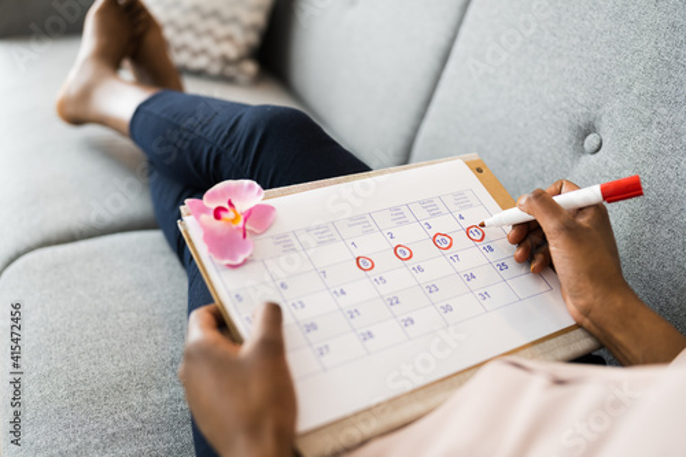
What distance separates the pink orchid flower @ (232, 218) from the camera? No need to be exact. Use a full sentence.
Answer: Looking through the camera, the pink orchid flower @ (232, 218) is about 62 centimetres away.
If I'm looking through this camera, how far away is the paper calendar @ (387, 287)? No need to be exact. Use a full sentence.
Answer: Measured from the camera, the paper calendar @ (387, 287) is 62 centimetres away.
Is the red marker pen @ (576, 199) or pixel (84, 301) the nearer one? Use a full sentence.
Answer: Out of the red marker pen @ (576, 199) and pixel (84, 301), closest to the camera is the red marker pen @ (576, 199).
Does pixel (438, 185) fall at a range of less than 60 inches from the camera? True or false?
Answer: true
